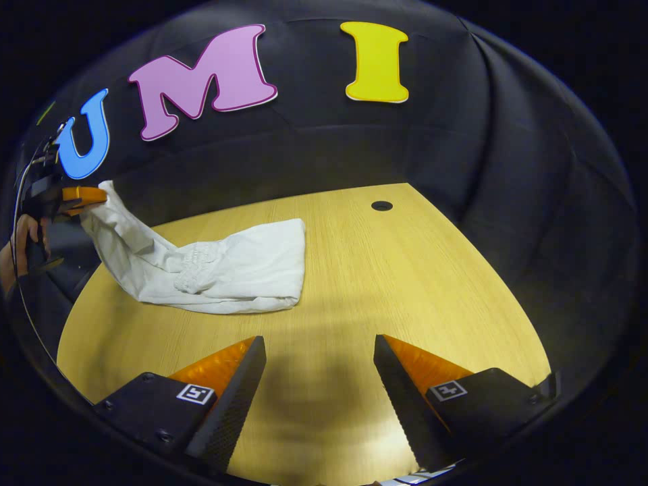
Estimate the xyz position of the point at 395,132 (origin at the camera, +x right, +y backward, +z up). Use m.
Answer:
(0.192, -0.482, 0.332)

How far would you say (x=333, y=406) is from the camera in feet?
0.59

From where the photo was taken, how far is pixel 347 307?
0.30 m

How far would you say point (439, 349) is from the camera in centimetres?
22.0

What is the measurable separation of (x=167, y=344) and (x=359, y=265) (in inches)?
14.85

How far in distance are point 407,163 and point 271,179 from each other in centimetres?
39.9

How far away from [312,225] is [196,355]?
0.39 m

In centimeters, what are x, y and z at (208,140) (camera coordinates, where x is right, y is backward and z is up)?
(-28.3, -42.5, 29.2)

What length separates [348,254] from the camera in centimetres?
40.0

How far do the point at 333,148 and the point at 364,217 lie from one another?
0.22 m

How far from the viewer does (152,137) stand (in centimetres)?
35.6

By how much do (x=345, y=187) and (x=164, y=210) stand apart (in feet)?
1.99

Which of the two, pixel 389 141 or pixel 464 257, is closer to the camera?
pixel 464 257

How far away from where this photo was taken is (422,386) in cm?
7.3

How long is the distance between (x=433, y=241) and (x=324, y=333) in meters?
0.29

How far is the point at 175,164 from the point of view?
17.74 inches

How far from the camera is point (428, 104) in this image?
0.41 meters

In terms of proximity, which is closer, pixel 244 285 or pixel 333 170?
pixel 244 285

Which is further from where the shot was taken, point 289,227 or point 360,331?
point 289,227

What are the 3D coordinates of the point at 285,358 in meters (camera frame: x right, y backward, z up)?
(-0.050, -0.241, -0.171)

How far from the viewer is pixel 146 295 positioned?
346 millimetres
